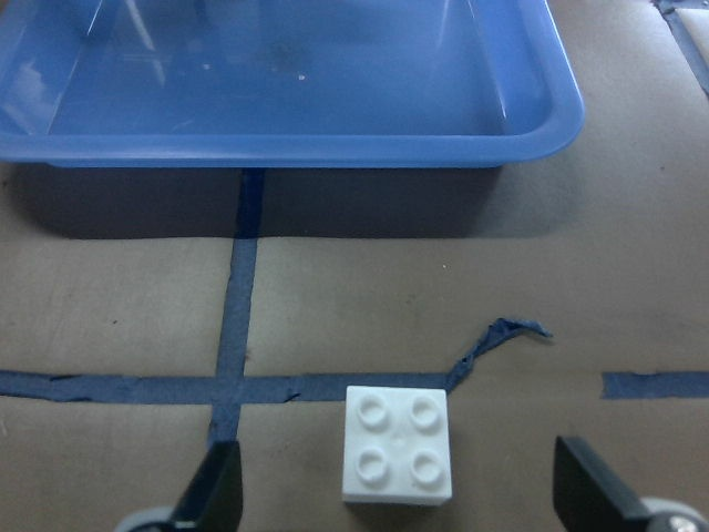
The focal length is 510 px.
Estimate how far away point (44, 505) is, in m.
0.161
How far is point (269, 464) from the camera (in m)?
0.170
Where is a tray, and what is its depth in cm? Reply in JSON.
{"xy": [356, 83], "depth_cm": 26.6}
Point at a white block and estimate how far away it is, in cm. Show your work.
Position in the image: (397, 453)
Endpoints: (396, 502), (401, 388)
Apparent size = sqrt((401 - 396)**2 + (502 - 388)**2) = 114 px
Actual size ~ 3.3 cm
Depth = focal length * actual size / apparent size = 510 * 3.3 / 114 = 14.8 cm
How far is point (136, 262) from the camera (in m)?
0.207
